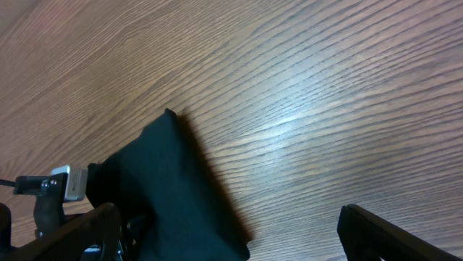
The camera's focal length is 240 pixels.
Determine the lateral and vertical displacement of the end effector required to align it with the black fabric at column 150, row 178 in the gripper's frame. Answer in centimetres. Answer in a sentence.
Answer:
It's 11 cm to the left and 12 cm down in the gripper's frame.
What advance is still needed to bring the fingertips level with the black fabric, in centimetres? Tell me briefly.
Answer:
The black fabric is 19 cm ahead.
